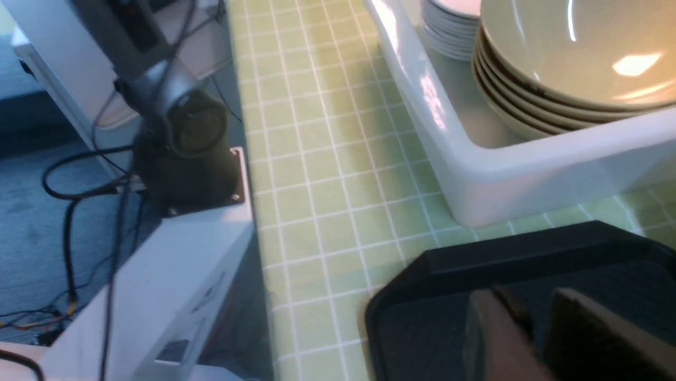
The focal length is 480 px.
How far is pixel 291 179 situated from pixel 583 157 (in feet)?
1.006

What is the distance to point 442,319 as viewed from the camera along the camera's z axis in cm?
44.9

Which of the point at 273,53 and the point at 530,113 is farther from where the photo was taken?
the point at 273,53

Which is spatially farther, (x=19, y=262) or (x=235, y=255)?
(x=19, y=262)

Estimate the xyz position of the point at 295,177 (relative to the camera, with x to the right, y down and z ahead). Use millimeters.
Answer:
(-60, -26, 556)

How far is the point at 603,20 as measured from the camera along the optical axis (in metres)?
0.522

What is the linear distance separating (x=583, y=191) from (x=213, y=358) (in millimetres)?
904

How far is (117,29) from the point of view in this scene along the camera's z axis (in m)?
0.357

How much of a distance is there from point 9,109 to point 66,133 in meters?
0.183

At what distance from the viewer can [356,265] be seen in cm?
48.8

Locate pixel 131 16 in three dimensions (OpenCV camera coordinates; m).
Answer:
(-0.162, -0.137, 0.361)

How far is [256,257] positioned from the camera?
57.6 centimetres

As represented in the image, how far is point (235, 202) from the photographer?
0.539 meters

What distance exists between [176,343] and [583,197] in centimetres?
47.7

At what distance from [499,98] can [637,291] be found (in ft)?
0.730

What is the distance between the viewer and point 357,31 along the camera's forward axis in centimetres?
69.8

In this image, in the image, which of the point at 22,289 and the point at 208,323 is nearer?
the point at 208,323

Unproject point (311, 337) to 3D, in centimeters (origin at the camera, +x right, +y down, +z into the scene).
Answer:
(-3.3, 13.0, 44.9)

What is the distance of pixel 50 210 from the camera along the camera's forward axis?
1476 mm

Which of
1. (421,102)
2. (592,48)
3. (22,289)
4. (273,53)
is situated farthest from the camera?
(22,289)

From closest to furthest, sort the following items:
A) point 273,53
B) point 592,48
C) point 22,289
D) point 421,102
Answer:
point 421,102
point 592,48
point 273,53
point 22,289

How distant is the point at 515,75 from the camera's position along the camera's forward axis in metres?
0.445

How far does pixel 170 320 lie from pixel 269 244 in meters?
0.138
